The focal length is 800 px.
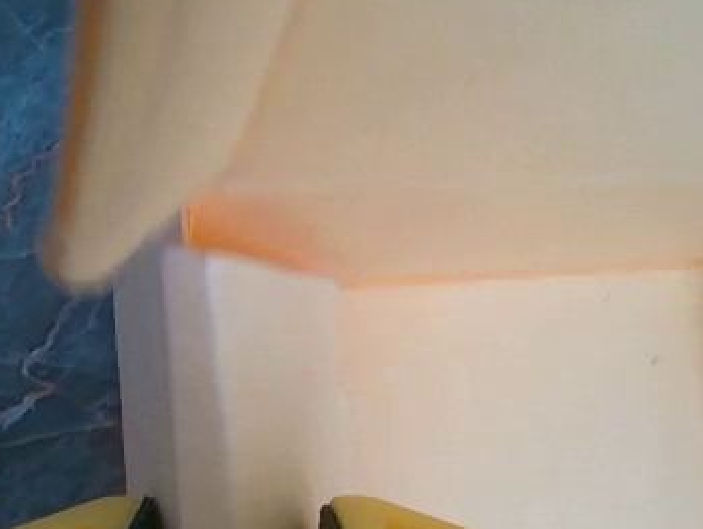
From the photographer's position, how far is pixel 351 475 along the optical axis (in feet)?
0.426

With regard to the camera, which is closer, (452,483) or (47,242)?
(47,242)

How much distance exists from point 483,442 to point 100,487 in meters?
0.065

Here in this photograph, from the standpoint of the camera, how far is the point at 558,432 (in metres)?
0.148

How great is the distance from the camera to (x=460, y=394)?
0.140m

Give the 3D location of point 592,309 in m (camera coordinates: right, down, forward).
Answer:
(0.043, 0.008, 0.153)

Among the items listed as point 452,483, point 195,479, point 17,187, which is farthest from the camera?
point 452,483

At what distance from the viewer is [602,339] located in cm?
15.4

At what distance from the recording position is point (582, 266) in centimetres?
14.8

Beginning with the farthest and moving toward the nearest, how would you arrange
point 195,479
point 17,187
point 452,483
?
1. point 452,483
2. point 17,187
3. point 195,479

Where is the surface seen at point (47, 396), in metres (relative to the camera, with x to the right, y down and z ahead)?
(-0.045, 0.020, 0.113)

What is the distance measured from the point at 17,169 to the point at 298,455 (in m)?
0.062

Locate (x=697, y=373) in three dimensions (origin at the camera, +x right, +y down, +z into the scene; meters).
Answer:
(0.064, 0.020, 0.161)

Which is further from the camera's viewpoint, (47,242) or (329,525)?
(47,242)

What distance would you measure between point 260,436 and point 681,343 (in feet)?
0.337

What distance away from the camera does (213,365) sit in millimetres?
82

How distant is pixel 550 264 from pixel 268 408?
0.071 meters

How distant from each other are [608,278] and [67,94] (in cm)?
10.2

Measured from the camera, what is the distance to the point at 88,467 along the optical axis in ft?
0.375

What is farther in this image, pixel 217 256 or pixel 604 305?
pixel 604 305

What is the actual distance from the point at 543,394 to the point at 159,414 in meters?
0.083

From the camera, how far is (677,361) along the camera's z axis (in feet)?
0.524

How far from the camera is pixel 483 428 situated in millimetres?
142
